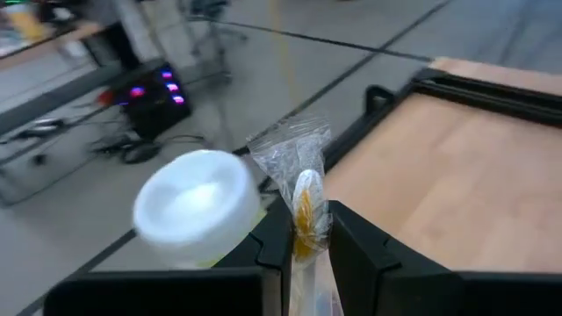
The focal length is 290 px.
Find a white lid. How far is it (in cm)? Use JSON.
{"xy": [196, 209], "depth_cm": 22.8}
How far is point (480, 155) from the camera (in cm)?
47.9
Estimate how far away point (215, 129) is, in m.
2.306
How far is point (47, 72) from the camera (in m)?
2.685
